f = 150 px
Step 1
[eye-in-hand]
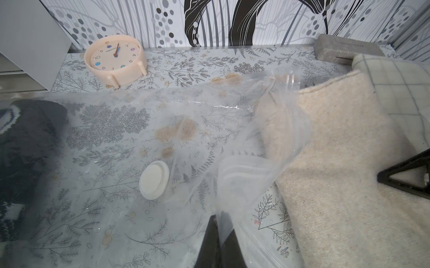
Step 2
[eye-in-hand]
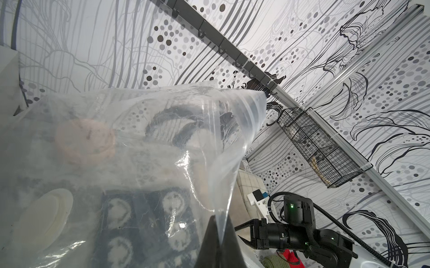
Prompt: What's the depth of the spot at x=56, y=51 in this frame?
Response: It's 34.9 centimetres away.

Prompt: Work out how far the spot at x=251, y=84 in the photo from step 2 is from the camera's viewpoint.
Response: That's 60.7 centimetres.

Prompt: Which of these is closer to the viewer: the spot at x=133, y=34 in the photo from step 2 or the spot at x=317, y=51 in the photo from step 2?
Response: The spot at x=133, y=34 in the photo from step 2.

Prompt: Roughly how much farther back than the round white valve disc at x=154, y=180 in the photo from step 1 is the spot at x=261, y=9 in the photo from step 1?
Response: 12.7 centimetres behind.

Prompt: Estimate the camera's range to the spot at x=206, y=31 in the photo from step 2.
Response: Around 38.7 centimetres.

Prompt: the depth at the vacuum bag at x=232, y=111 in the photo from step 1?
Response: Its depth is about 33.4 centimetres.

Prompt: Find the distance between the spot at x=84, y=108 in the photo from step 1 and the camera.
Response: That's 32.4 centimetres.

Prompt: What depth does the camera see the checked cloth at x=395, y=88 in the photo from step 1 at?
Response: Somewhere near 31.2 centimetres.

